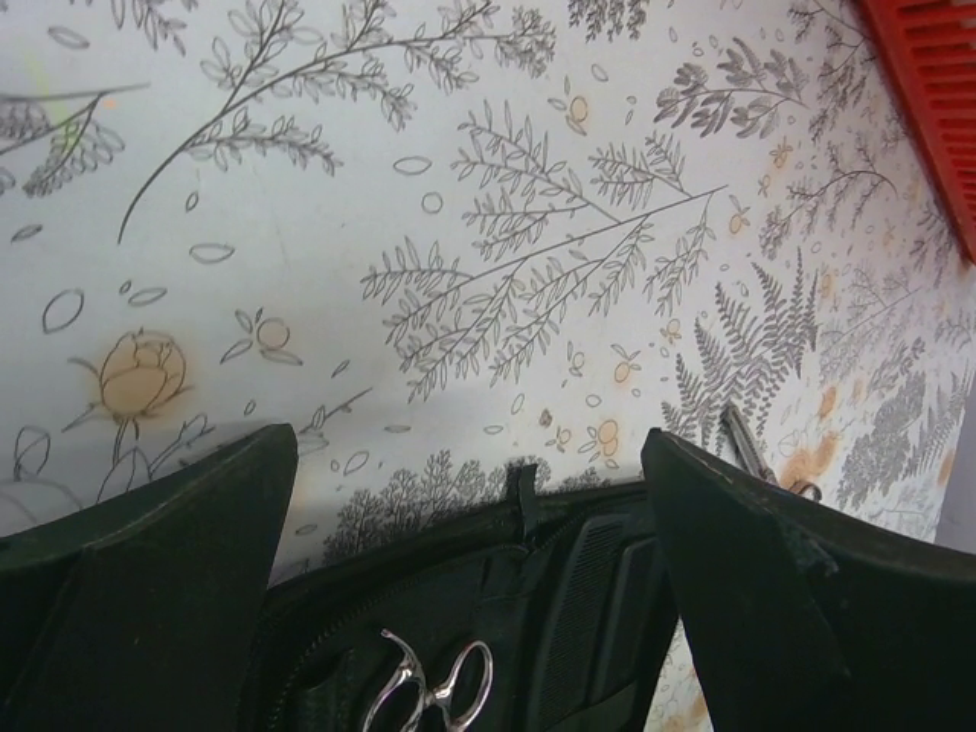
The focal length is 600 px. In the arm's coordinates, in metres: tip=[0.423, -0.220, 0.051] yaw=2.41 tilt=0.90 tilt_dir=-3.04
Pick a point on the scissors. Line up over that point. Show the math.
Scissors: at (407, 671)
Going straight down, the gripper lands at: (402, 413)
Offset right in the picture ≈ -0.010 m
Offset up in the picture ≈ -0.075 m
Picture right, in the arm's axes = (cos(yaw), sin(yaw)) = (cos(2.41), sin(2.41)) = (-0.744, 0.668)
Picture up, in the arm's axes = (-sin(yaw), cos(yaw)) = (-0.668, -0.744)
Move = offset right × picture right + offset up × picture up = -0.010 × (-0.744, 0.668) + (-0.075) × (-0.668, -0.744) = (0.058, 0.049) m
Target = tip + move = (0.423, -0.220) + (0.058, 0.049) = (0.481, -0.171) m
Distance to move = √(0.058² + 0.049²) = 0.076 m
Lined up before moving (within 0.02 m)? 0.076 ≥ 0.02, so no
